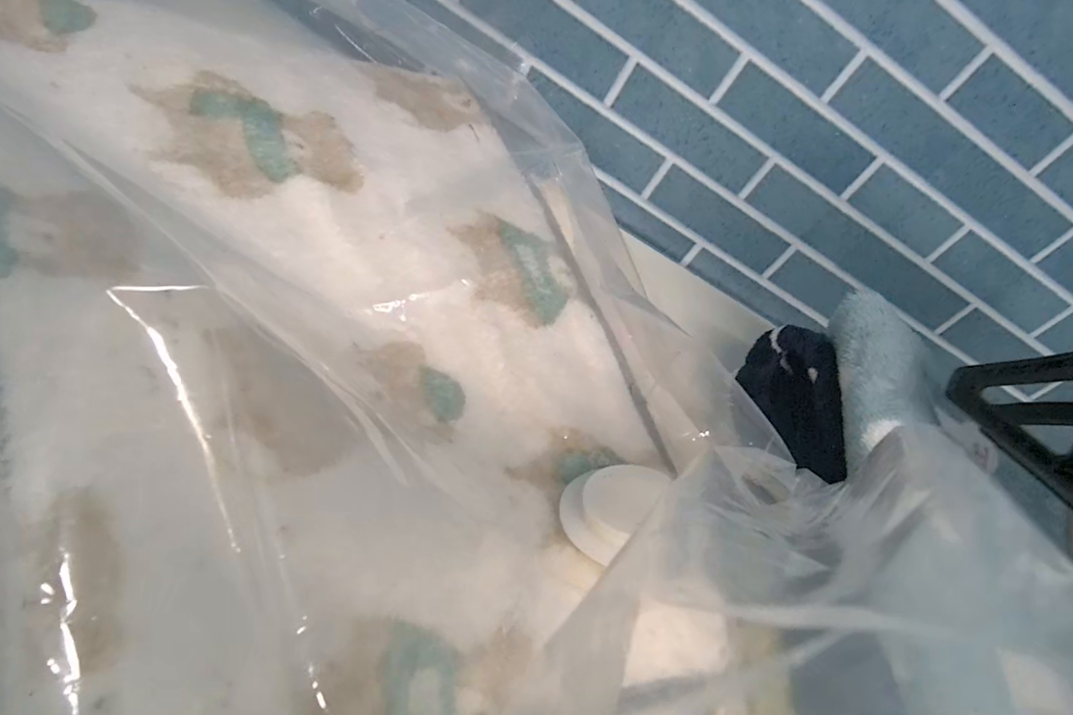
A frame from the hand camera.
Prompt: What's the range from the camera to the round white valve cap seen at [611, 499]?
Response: roughly 27.6 centimeters

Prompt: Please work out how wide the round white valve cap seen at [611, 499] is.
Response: roughly 3.0 centimeters

